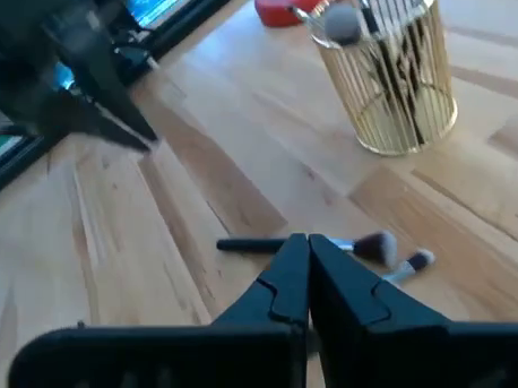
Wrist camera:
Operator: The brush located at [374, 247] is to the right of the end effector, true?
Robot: Yep
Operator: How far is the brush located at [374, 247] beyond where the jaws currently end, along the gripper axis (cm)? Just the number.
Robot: 10.3
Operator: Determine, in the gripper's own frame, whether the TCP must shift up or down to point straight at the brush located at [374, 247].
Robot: down
